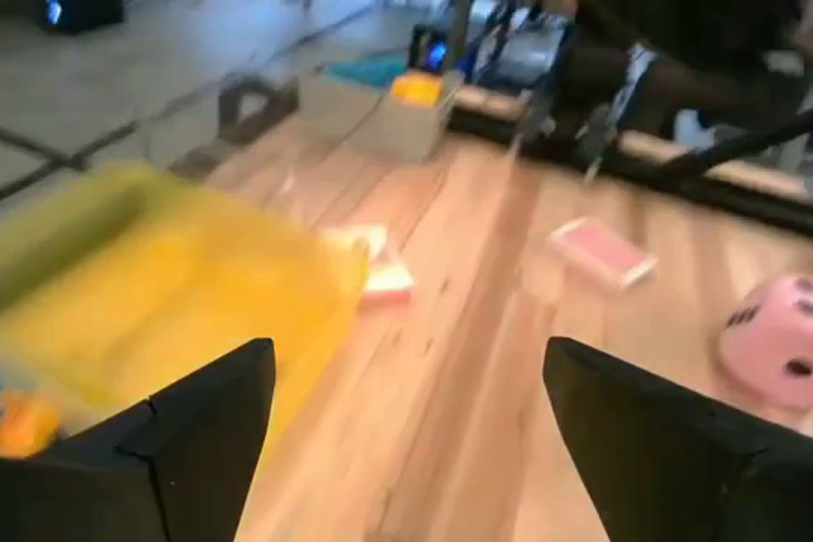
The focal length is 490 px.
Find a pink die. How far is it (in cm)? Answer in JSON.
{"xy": [786, 336], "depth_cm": 36.9}
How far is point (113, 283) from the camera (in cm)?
40.5
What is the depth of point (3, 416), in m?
0.275
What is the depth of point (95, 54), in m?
2.902
